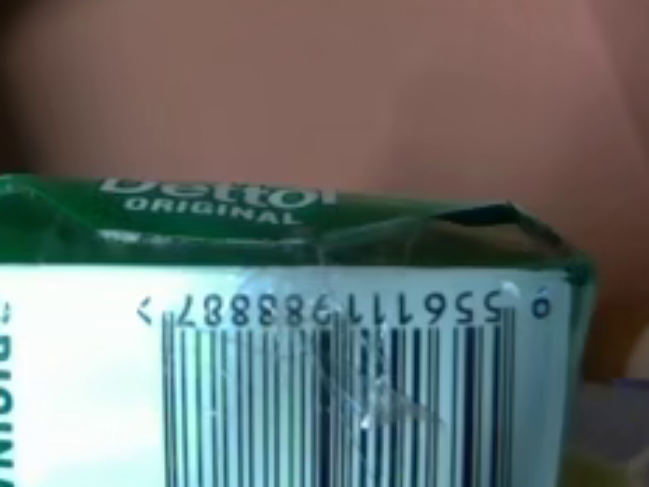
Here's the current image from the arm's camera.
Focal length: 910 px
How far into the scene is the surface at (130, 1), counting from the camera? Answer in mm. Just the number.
208
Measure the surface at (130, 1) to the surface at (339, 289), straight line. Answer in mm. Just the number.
164
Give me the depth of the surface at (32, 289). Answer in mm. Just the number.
61
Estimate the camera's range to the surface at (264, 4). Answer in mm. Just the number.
218
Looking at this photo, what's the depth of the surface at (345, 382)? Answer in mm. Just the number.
64
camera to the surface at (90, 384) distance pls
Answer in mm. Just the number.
63
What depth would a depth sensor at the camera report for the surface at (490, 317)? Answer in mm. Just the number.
65
